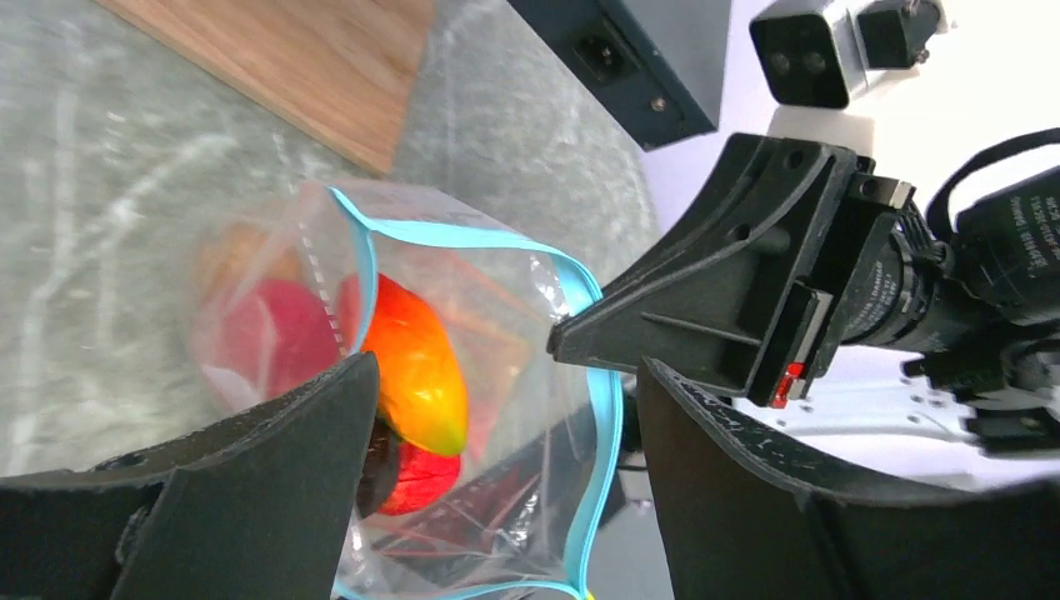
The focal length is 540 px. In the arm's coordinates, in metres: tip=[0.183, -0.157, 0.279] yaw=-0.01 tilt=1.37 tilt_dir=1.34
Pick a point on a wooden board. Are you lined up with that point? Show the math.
Wooden board: pixel (318, 56)
Spot straight below the gripper: (180, 443)
Error right in the image: about 0.023 m
Error up in the image: about 0.305 m
Image right, in the arm's axes = (cos(yaw), sin(yaw)) = (cos(-0.01), sin(-0.01)) = (1.000, -0.010)
Image up, in the arm's axes = (-sin(yaw), cos(yaw)) = (0.010, 1.000)
Move = error right * image right + error up * image up = 0.023 * (1.000, -0.010) + 0.305 * (0.010, 1.000) = (0.026, 0.305) m
Goal = tip + move = (0.183, -0.157) + (0.026, 0.305) = (0.209, 0.148) m
Length of the move = sqrt(0.026^2 + 0.305^2) = 0.306 m
Lined up (within 0.02 m)? 0.306 >= 0.02, so no
